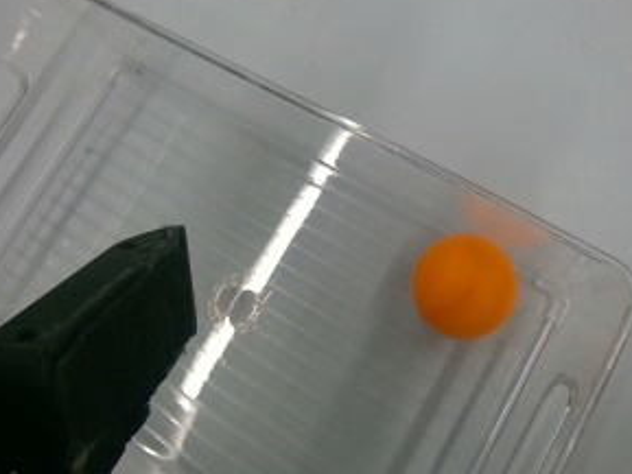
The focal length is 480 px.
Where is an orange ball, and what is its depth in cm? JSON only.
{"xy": [464, 287], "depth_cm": 17.3}
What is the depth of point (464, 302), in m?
0.173
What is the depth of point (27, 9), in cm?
27.9
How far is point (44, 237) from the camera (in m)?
0.248
